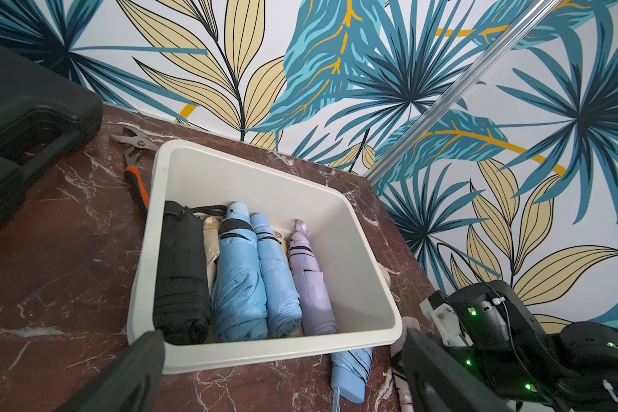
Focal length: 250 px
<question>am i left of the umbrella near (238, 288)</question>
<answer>No</answer>
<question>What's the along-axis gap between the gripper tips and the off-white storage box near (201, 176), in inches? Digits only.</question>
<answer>9.1</answer>
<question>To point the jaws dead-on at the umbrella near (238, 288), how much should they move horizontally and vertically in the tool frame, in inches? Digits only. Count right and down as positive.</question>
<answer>-1.8, 4.6</answer>
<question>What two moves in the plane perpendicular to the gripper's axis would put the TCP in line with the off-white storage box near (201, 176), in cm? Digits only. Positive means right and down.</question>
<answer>-10.1, 3.0</answer>
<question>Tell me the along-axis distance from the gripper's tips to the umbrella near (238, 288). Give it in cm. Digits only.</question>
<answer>14.0</answer>
